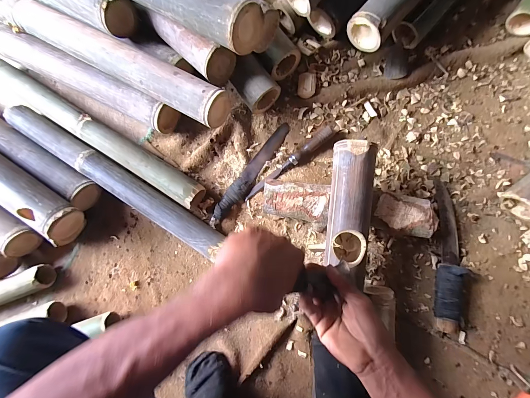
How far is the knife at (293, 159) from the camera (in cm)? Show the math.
Edge pixels: (246, 197), (336, 125)
Actual size across the view ≈ 25.3 cm
Size in the image = √((336 - 246)² + (197 - 125)²) = 115 px
Focal length ≈ 260 px
Depth = focal length × actual size / size in the image = 260 × 25.3 / 115 = 57.2 cm
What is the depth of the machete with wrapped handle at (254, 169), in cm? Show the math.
Edge pixels: (288, 124), (212, 227)
Actual size across the view ≈ 28.6 cm
Size in the image = √((288 - 212)² + (227 - 124)²) = 128 px
Depth = focal length × actual size / size in the image = 260 × 28.6 / 128 = 58.1 cm
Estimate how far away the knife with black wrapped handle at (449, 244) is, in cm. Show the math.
Edge pixels: (446, 188), (446, 334)
Actual size across the view ≈ 28.7 cm
Size in the image = 334 - 188 = 146 px
Depth = focal length × actual size / size in the image = 260 × 28.7 / 146 = 51.1 cm
